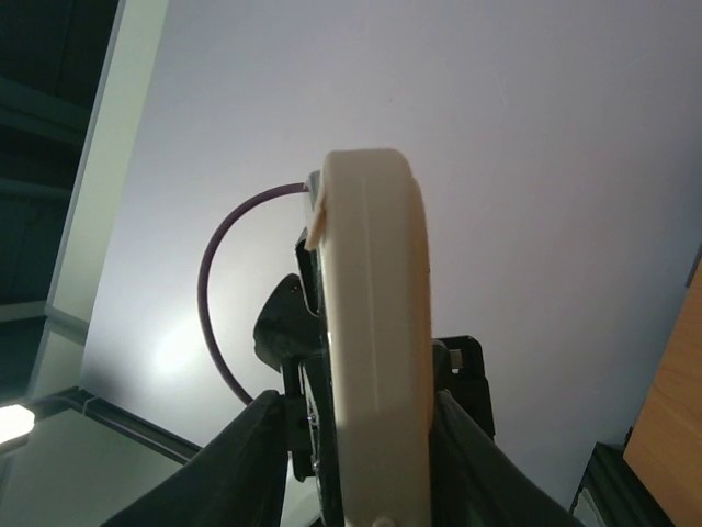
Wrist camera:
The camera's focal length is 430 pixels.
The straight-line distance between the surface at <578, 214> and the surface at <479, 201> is 141 mm.
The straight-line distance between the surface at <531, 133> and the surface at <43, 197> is 2609 mm.
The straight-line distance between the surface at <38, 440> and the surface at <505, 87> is 1140 mm.
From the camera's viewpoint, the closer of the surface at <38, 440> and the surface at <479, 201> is the surface at <479, 201>.
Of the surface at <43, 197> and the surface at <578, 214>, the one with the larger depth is the surface at <43, 197>.
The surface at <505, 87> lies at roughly 642 mm from the camera.
